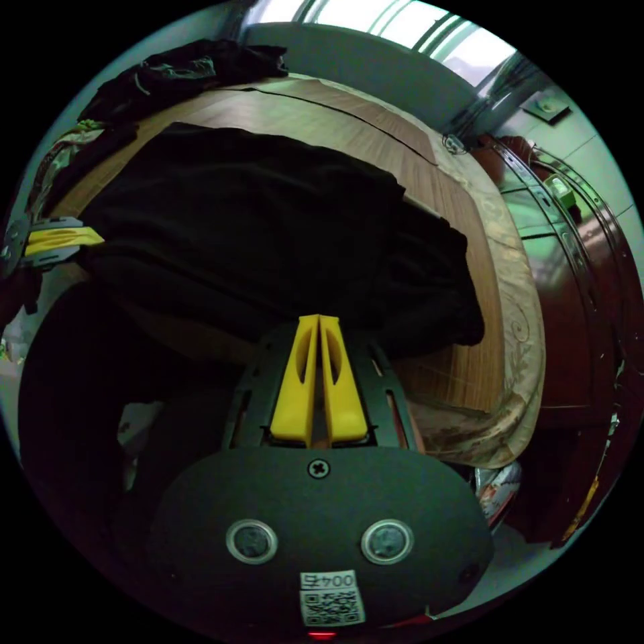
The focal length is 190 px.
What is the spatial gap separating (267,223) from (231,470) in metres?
0.191

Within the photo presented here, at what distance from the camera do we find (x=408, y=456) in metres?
0.045

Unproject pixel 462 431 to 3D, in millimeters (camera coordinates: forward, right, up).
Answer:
(239, 239, -180)

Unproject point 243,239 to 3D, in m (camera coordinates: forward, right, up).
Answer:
(0.154, -0.076, 0.081)

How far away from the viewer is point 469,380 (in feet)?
0.716

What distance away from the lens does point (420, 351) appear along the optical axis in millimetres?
179

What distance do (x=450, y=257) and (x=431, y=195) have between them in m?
0.270

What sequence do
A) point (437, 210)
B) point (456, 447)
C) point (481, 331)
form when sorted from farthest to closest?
point (437, 210)
point (456, 447)
point (481, 331)

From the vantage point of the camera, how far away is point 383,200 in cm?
19.2

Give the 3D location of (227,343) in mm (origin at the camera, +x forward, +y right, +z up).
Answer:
(154, -88, -15)

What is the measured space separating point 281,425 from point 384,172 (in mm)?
282

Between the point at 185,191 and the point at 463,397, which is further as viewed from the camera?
the point at 463,397

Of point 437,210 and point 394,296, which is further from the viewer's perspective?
point 437,210

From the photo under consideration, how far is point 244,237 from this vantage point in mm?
155

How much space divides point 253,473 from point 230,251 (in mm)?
166

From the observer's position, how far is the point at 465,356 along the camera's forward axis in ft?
0.740

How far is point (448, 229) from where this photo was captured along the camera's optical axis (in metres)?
0.202

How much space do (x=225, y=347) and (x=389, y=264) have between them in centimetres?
19.1

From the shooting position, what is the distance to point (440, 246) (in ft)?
0.668

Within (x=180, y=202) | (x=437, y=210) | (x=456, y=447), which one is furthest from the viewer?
(x=437, y=210)

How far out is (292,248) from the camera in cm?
16.5

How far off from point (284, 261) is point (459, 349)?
0.255 m
